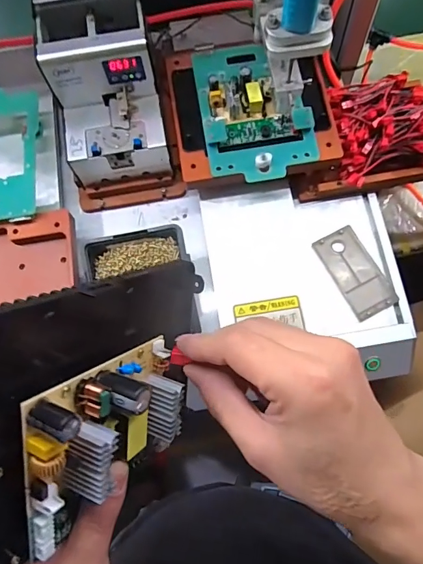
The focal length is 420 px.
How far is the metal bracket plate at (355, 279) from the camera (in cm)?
54.5
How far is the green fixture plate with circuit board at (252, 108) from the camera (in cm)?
52.2
